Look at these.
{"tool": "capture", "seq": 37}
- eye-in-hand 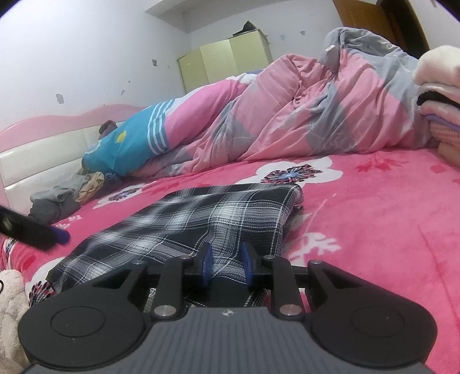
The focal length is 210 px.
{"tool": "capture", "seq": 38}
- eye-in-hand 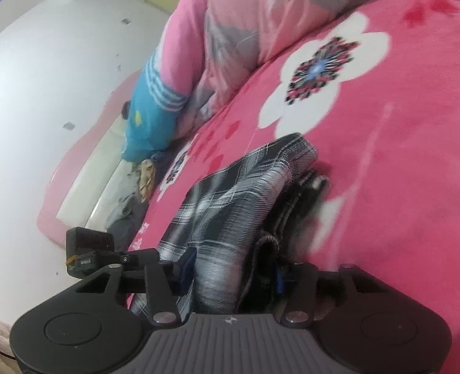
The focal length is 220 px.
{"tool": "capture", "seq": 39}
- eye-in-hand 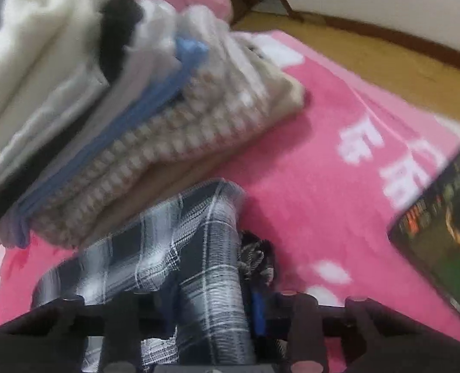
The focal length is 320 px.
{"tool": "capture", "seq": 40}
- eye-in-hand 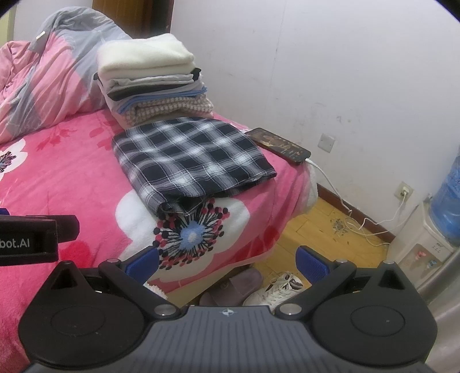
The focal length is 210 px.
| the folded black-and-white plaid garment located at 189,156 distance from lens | 353 mm |
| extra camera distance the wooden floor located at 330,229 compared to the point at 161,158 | 663 mm |
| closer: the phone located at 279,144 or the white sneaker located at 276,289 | the phone |
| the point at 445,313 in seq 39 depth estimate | 98 mm |
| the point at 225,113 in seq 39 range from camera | 218 mm |
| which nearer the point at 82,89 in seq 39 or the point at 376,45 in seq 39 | the point at 82,89 in seq 39 |
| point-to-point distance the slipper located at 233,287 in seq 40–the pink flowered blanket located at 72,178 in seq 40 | 537 mm |
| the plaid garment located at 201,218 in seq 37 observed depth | 199 mm |
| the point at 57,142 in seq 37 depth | 969 mm |
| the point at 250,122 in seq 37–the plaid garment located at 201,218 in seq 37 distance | 532 mm |
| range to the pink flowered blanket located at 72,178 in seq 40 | 310 mm |
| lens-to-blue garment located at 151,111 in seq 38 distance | 712 mm |
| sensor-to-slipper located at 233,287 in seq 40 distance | 627 mm |
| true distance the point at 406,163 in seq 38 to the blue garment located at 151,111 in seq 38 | 757 mm |
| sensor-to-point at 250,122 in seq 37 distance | 654 mm |
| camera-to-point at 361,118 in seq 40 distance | 857 mm |
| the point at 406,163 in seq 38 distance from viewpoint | 93 mm |
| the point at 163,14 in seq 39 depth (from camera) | 193 mm |
